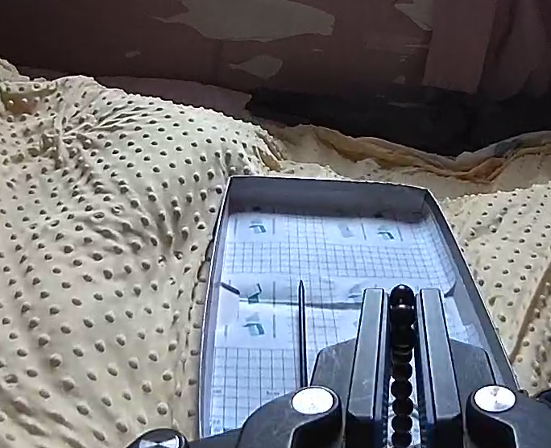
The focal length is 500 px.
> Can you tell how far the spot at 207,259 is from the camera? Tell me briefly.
Close to 511mm.
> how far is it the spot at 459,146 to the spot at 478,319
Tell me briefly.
About 666mm apart.
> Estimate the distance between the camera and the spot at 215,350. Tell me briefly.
It's about 423mm away.
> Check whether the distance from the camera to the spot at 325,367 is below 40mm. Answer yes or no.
No.
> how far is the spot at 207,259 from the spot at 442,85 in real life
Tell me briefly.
832mm or so.
